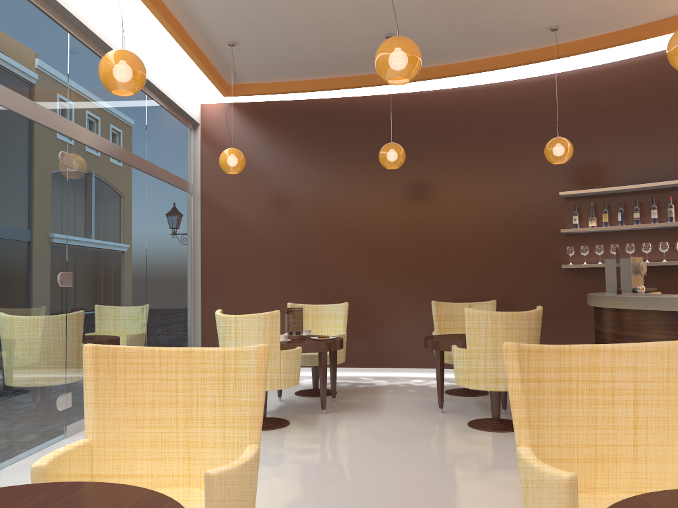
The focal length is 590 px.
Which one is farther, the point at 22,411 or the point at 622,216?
the point at 622,216

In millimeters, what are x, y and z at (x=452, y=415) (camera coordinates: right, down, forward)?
(1044, 1489, 5401)

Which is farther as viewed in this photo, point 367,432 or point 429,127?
point 429,127

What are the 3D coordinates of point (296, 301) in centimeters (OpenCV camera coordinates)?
(-58, 65, 803)

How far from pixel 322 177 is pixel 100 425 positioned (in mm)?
6171

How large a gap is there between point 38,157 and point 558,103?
5836mm

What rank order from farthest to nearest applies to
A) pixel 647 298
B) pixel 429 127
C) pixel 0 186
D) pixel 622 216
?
1. pixel 429 127
2. pixel 622 216
3. pixel 647 298
4. pixel 0 186

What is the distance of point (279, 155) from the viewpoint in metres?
8.16

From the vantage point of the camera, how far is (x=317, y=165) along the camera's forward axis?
8091mm

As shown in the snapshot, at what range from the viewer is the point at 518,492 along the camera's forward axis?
3.41m

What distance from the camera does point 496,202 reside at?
296 inches

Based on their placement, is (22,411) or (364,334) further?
(364,334)

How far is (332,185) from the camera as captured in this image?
8.05 metres

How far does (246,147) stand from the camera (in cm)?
821

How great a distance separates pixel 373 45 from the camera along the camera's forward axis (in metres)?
6.86

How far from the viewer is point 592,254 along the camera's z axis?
22.9ft

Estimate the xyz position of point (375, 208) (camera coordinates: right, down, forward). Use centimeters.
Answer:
(49, -62, 795)

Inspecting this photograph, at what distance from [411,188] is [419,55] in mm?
4267

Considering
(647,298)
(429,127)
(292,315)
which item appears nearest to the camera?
(647,298)

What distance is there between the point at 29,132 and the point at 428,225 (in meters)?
4.90

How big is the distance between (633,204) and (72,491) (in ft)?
22.0

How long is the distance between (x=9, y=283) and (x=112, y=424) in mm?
2448

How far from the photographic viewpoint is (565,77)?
7.23 meters
